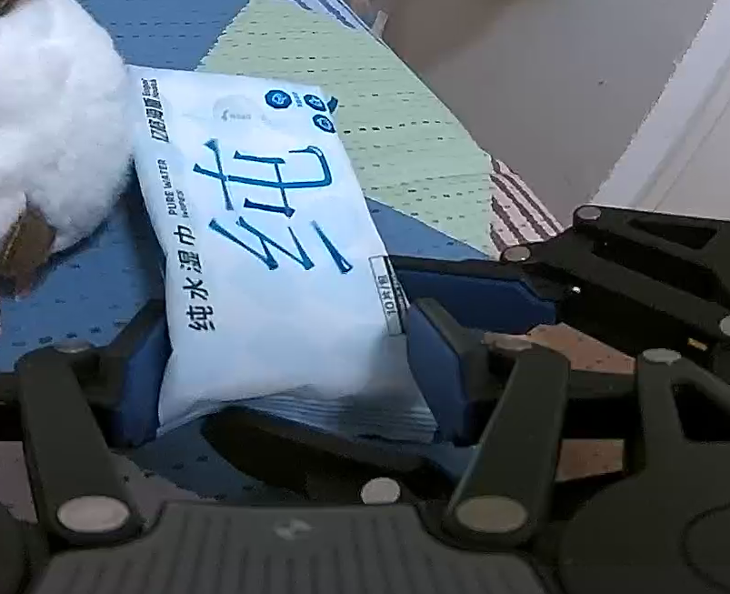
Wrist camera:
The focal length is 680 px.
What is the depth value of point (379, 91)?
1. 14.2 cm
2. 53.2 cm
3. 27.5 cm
3
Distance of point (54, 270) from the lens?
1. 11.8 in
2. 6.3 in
2
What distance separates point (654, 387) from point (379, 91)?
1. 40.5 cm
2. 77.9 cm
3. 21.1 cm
3
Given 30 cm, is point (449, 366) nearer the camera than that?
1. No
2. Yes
2
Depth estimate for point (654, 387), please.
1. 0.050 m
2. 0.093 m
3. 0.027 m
2
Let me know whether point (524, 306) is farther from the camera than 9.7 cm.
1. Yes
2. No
1
